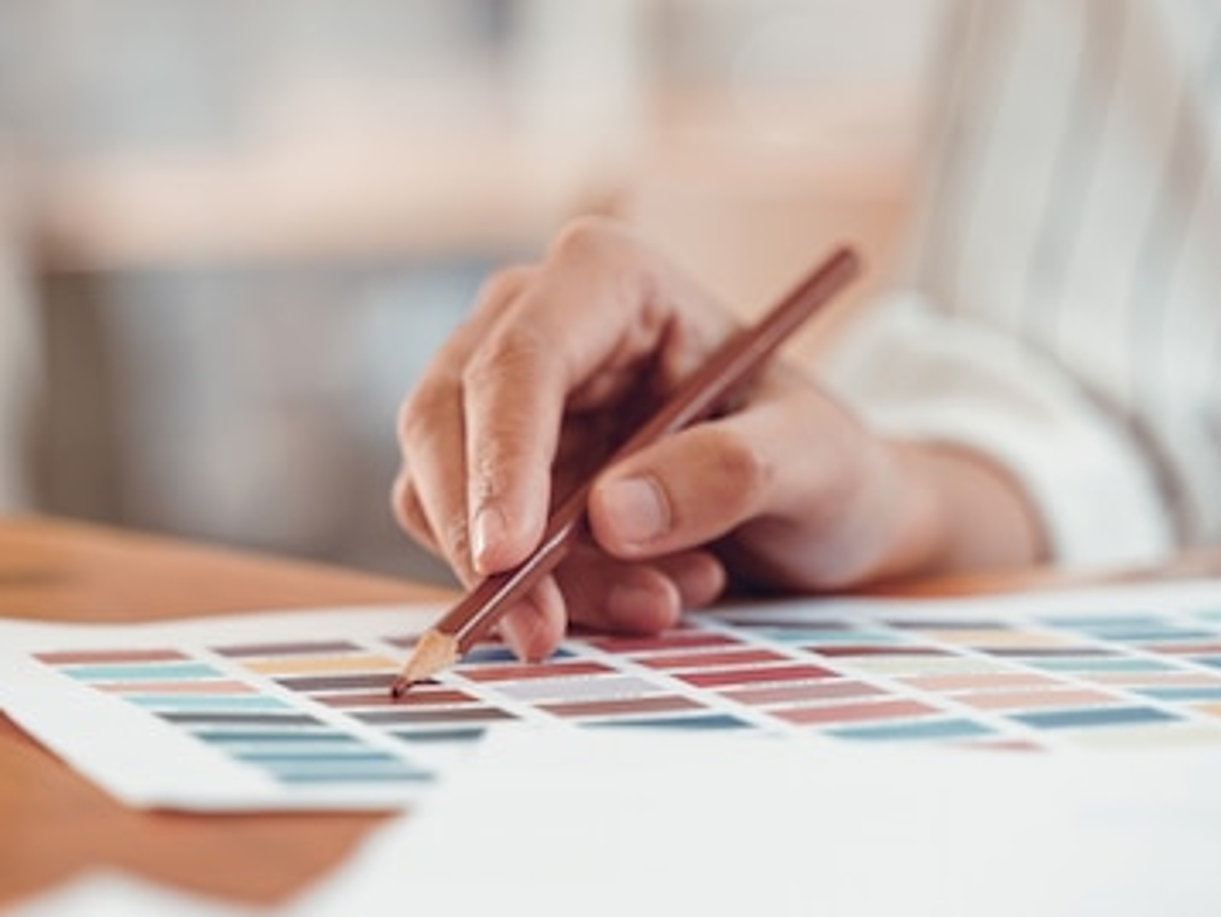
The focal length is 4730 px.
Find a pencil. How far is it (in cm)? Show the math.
Position in the image: (651, 432)
Endpoints: (391, 696), (853, 251)
Apparent size = sqrt((853 - 391)^2 + (696 - 251)^2) = 641 px
Real size: about 13.8 cm
Depth = focal length * real size / apparent size = 4730 * 13.8 / 641 = 101.8 cm
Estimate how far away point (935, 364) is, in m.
1.33
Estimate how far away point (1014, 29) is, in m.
1.41
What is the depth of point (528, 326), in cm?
100.4
